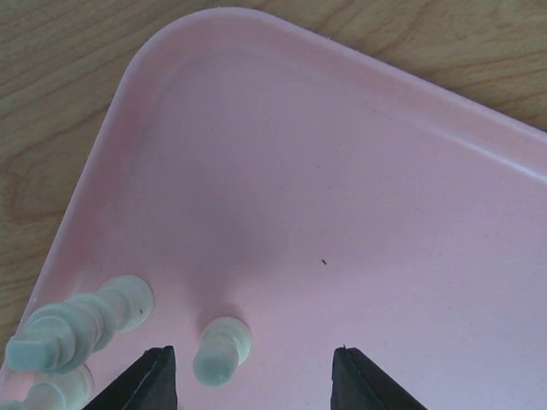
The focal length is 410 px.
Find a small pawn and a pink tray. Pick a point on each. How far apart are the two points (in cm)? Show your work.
Small pawn: at (61, 333), depth ≈ 8.7 cm
Pink tray: at (292, 186), depth ≈ 13.0 cm
Difference across the image ≈ 6.5 cm
Depth difference = 13.0 − 8.7 = 4.3 cm
Total distance = √(difference across the image² + depth difference²) = √(6.5² + 4.3²) = 7.8 cm
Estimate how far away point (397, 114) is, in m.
0.125
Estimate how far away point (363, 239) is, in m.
0.129
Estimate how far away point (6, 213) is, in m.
0.143
